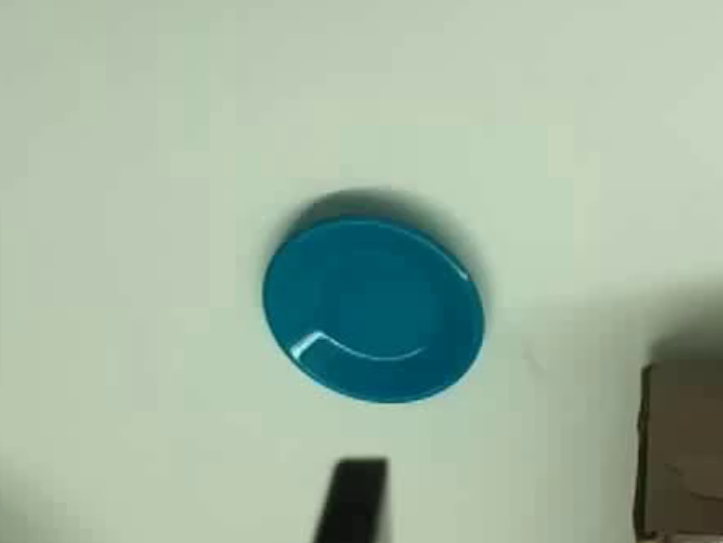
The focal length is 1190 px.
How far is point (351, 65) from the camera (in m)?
0.47
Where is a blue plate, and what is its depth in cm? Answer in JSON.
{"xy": [372, 299], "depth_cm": 52.6}
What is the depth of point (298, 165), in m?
0.50
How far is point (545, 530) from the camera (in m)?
0.59
